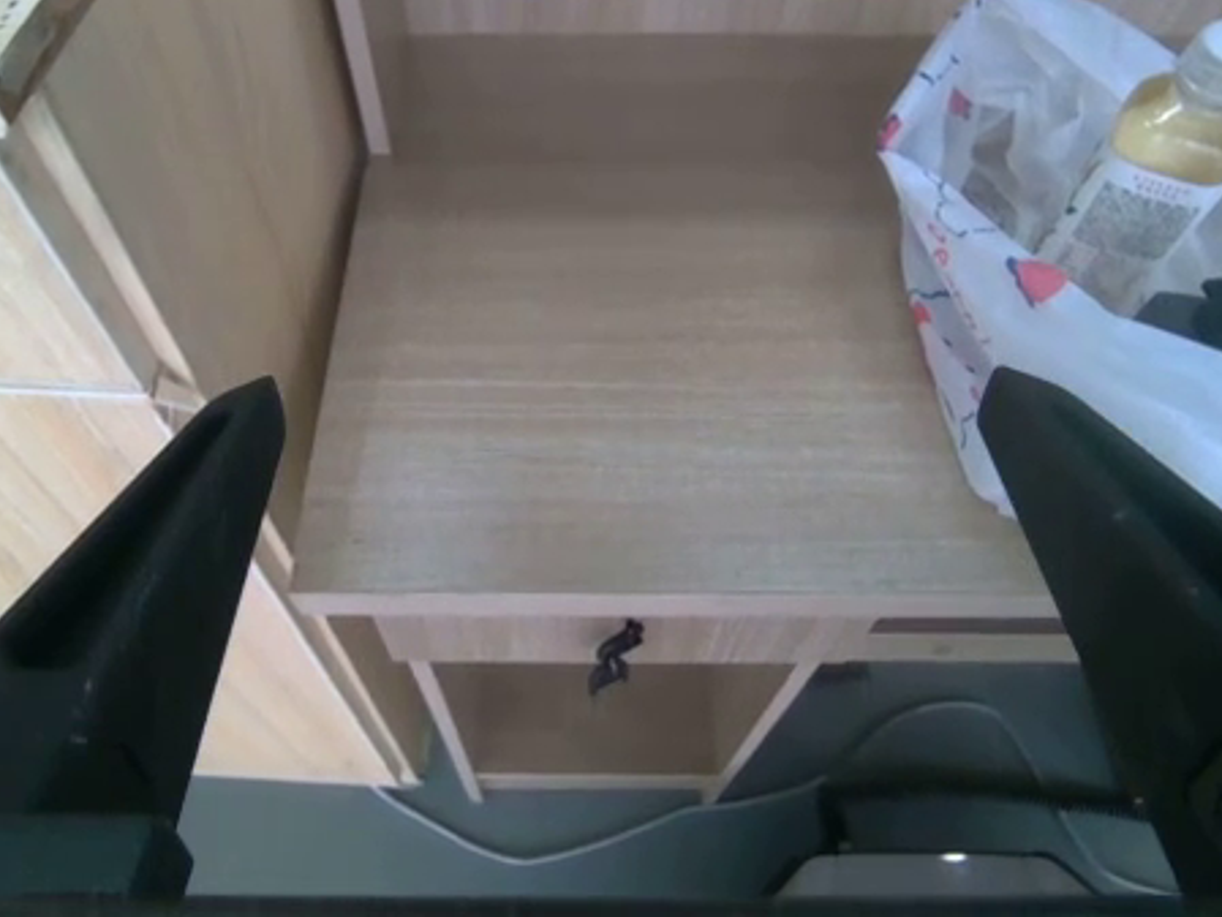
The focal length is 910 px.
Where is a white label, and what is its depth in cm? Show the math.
Pixel: (1133, 210)
Edges: (1083, 181), (1171, 249)
Size in the image = √((1171 - 1083)² + (249 - 181)²) = 111 px
Actual size ≈ 5.8 cm
Depth = focal length · actual size / size in the image = 910 · 5.8 / 111 = 47.5 cm
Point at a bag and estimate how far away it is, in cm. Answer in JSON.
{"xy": [1038, 61], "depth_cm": 55.3}
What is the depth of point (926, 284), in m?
0.522
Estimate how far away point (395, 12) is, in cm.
63.9
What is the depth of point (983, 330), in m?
0.467
